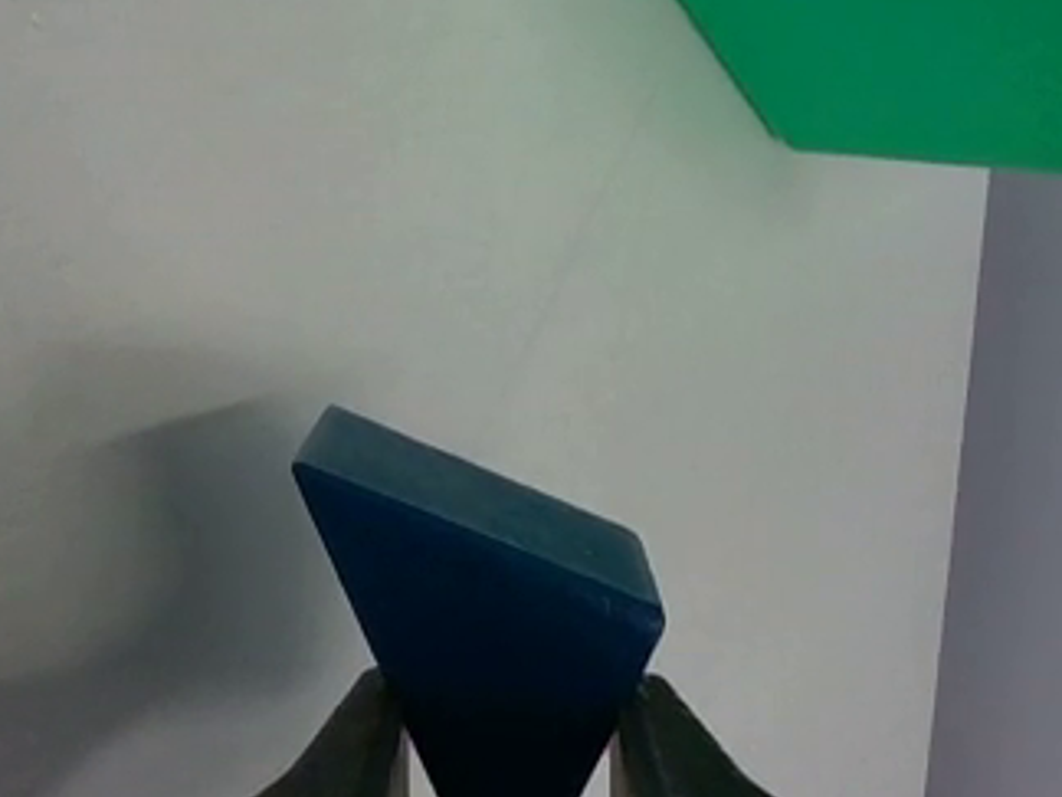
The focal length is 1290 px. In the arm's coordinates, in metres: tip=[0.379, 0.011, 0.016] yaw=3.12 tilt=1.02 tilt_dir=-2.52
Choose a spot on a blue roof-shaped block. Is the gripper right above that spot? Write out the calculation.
Blue roof-shaped block: at (480, 601)
Going straight down, the gripper lands at: (319, 600)
Error right in the image ≈ -0.016 m (measured in the arm's xy plane; from this camera angle, the point appears right of the landing spot)
Error up in the image ≈ 0.017 m
Image right, in the arm's axes = (cos(yaw), sin(yaw)) = (cos(3.12), sin(3.12)) = (-1.000, 0.022)
Image up, in the arm's axes = (-sin(yaw), cos(yaw)) = (-0.022, -1.000)
Move = error right · image right + error up · image up = -0.016 · (-1.000, 0.022) + 0.017 · (-0.022, -1.000) = (0.016, -0.017) m
Target = tip + move = (0.379, 0.011) + (0.016, -0.017) = (0.395, -0.006) m
Length of the move = √(0.016² + (-0.017)²) = 0.023 m
Lined up (within 0.02 m)? 0.023 ≥ 0.02, so no
